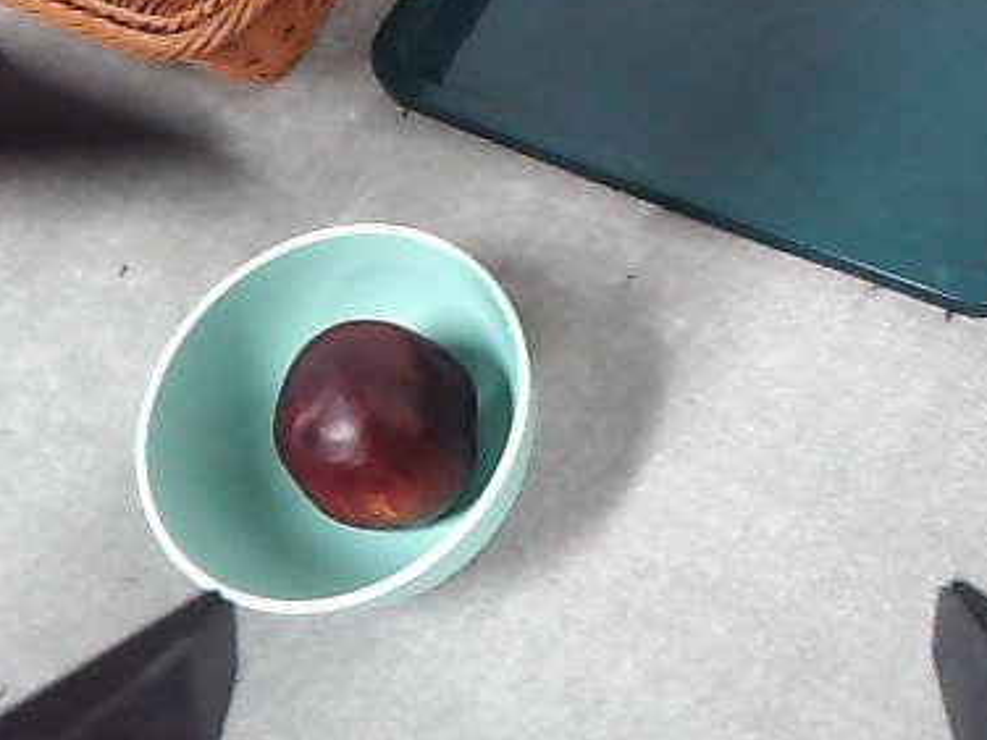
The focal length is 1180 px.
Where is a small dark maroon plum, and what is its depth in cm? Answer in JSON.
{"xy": [374, 421], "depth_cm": 33.3}
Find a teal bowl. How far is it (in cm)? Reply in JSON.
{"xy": [229, 515], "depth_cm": 36.3}
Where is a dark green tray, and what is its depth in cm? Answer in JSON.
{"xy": [875, 61], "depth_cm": 40.7}
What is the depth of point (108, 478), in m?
0.415
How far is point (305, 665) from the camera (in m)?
0.369
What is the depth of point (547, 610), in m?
0.358
